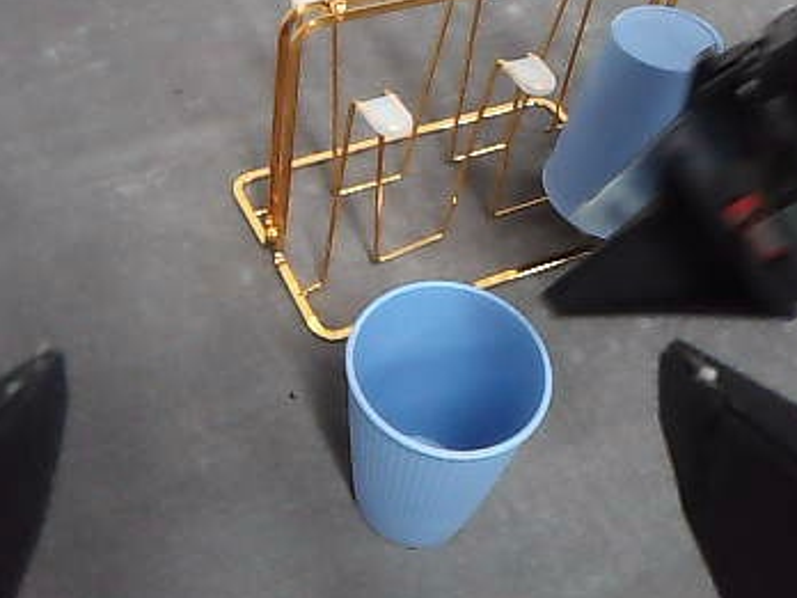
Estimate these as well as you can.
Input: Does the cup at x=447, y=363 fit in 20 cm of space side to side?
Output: Yes.
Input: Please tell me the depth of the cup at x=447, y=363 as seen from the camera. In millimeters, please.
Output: It's about 470 mm away.
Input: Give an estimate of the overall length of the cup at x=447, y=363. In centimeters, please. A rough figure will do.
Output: I'd put the cup at x=447, y=363 at 11 cm.
